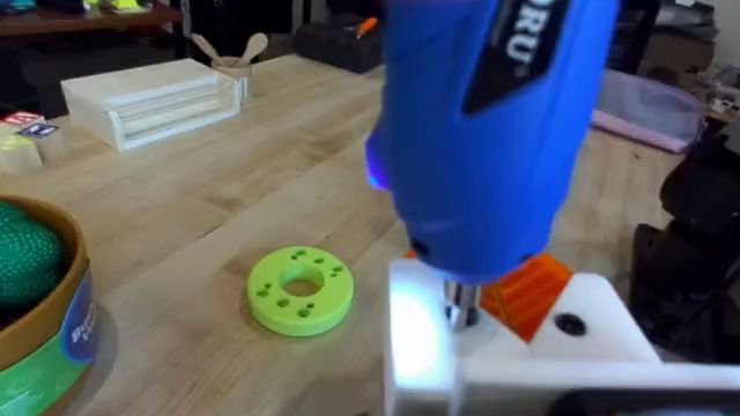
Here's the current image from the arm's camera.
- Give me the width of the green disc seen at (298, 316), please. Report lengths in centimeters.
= 9
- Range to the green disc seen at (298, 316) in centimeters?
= 34
